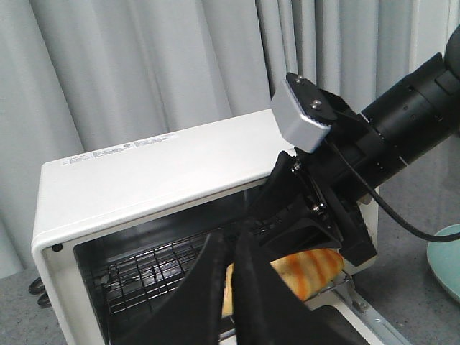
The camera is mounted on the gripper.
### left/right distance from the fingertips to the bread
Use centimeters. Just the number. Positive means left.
-7

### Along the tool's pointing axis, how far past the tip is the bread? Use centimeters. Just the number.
18

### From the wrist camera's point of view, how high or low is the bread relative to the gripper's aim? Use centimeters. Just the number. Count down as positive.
15

